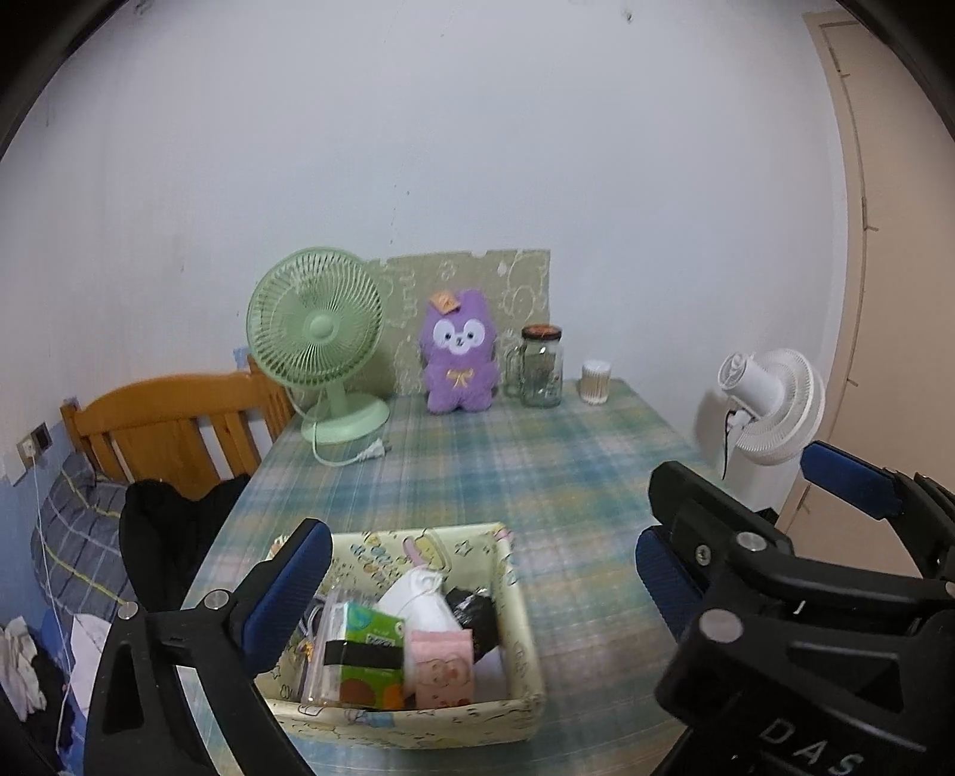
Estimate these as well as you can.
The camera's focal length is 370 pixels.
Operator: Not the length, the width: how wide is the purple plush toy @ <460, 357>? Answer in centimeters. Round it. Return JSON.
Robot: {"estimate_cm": 13}
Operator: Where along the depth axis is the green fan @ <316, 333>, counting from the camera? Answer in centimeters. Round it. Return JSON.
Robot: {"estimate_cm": 47}
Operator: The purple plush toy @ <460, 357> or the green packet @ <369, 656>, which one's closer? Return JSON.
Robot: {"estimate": "green packet"}
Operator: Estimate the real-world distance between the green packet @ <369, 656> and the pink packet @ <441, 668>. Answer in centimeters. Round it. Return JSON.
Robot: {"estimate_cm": 5}
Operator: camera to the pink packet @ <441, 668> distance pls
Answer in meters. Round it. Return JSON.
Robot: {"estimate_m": 0.20}
